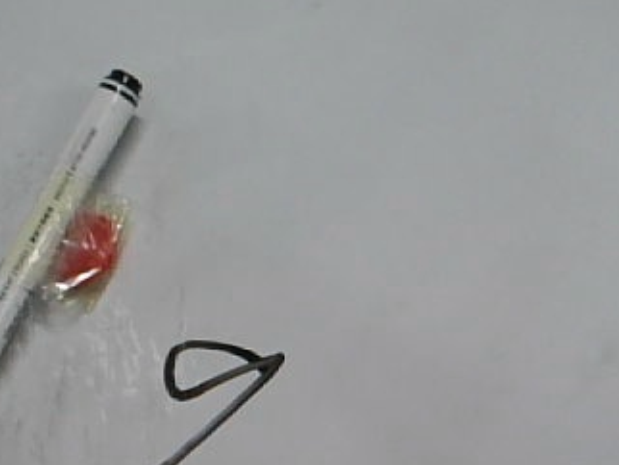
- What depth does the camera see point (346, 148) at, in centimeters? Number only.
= 34.2
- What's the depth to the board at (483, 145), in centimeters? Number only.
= 32.6
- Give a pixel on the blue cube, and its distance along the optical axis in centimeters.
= not visible
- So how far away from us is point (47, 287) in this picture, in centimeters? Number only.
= 35.1
